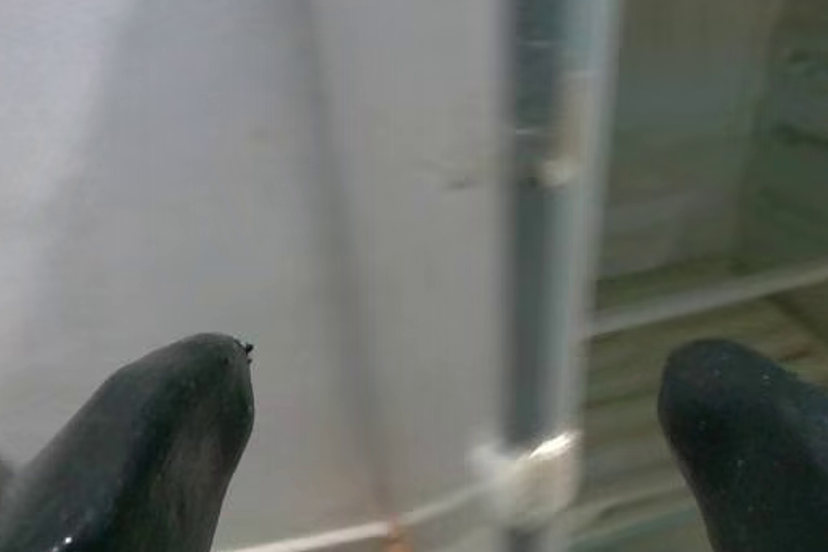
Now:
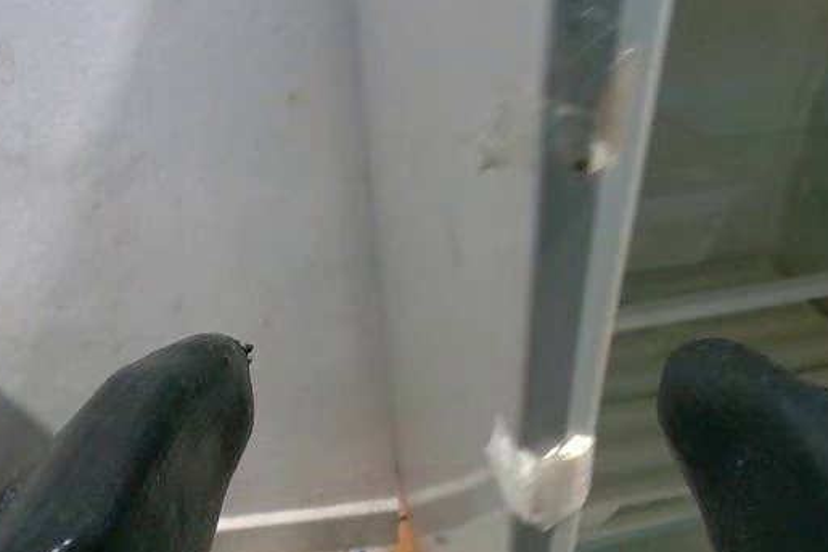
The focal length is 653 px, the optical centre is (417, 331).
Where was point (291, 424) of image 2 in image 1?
[279, 449]
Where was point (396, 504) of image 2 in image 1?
[386, 528]
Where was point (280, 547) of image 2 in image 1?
out of view
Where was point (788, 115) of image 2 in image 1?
[727, 125]
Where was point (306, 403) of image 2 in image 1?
[293, 427]
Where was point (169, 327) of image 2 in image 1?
hidden
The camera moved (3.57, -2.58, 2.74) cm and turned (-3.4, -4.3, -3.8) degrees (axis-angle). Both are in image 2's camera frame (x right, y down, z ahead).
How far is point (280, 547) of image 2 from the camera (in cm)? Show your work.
Match in image 1: out of view, so can't triangulate
Depth by eye ≈ 92.8 cm
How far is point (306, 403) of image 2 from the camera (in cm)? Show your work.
Match in image 1: (293, 427)
Lens distortion: small
Without the rotation = (293, 427) rotated by (3.4, 4.3, 3.8) degrees = (339, 380)
Disparity in x = 339 - 306 = 33 px
Pixels from centre = 339 - 417 = -78 px
Depth = (focal length * move right - pixels from centre * move ahead) / disparity = (653 * 3.57 - (-78) * 2.74) / 33 = (2331.21 - (-213.72)) / 33 = 2544.93 / 33 = 77.1 cm
